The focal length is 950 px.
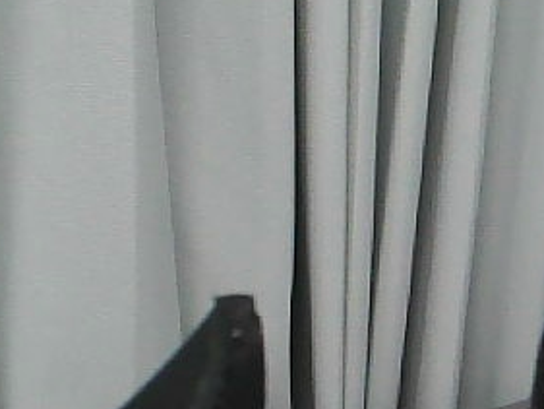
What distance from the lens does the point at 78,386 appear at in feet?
2.211

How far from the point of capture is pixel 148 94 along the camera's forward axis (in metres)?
0.630

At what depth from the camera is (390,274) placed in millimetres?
825

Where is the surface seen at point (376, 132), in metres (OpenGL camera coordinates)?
(0.084, 0.058, -0.774)

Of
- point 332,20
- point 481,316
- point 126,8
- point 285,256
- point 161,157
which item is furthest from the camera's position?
point 481,316

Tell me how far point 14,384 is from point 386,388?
0.331 metres

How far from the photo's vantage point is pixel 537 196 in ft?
2.918

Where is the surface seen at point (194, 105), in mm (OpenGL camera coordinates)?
(-56, 72, -708)

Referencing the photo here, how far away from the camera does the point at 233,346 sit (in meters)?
0.099

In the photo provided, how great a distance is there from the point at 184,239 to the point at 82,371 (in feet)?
0.383

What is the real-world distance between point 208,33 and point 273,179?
0.124 m

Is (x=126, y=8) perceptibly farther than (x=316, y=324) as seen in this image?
No

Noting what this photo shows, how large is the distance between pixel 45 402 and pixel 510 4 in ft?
1.620

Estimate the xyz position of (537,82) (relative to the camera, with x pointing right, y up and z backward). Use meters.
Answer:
(0.245, 0.111, -0.857)

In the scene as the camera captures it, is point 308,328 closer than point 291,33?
No

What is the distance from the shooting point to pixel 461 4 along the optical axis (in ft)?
2.550

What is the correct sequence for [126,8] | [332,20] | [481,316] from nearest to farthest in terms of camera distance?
[126,8]
[332,20]
[481,316]

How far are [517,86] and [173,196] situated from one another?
0.343 meters

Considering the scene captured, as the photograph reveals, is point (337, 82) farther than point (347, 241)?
No

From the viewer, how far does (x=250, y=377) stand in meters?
0.101

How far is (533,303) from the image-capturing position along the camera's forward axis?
0.918m

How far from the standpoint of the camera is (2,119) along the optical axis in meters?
0.619

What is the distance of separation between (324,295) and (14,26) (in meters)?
0.328
